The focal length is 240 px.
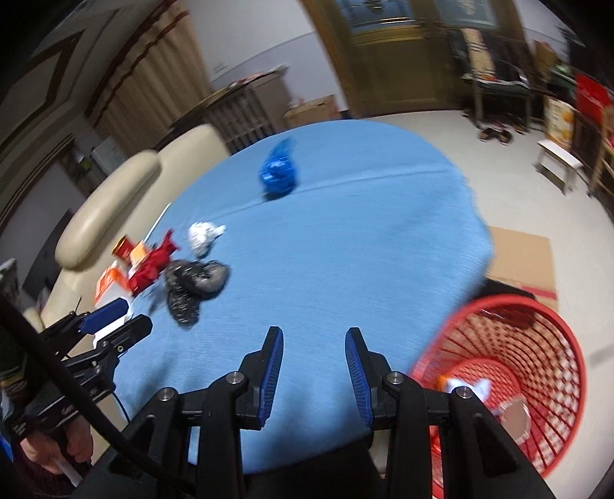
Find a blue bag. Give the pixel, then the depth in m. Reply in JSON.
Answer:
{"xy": [278, 173], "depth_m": 0.382}

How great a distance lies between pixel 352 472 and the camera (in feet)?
0.557

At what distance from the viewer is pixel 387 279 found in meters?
0.229

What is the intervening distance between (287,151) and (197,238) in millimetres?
232

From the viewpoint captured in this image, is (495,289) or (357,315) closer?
(357,315)

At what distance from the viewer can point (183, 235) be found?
19.56 inches

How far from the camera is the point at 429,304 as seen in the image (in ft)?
0.641

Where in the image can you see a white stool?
[560,157]

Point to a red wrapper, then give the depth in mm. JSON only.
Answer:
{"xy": [154, 261], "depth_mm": 329}

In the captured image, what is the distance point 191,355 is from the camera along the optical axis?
0.268m

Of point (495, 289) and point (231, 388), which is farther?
point (495, 289)

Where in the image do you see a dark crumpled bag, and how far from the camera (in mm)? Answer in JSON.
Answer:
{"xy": [196, 280], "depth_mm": 298}

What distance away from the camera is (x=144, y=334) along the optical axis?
163 millimetres

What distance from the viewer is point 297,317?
0.245 m

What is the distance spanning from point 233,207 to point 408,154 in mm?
363

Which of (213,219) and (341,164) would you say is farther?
(213,219)

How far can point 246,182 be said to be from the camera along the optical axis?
1.726 ft

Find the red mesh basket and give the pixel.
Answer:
[537,307]

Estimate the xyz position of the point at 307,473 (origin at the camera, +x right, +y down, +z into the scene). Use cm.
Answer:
(-0.3, 19.9, 16.8)

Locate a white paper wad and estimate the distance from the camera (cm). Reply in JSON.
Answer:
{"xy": [203, 234], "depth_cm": 37.0}

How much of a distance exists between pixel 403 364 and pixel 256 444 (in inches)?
6.04

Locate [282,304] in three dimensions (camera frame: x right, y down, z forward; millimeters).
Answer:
(-31, 38, 263)

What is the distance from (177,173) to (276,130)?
1.453 meters
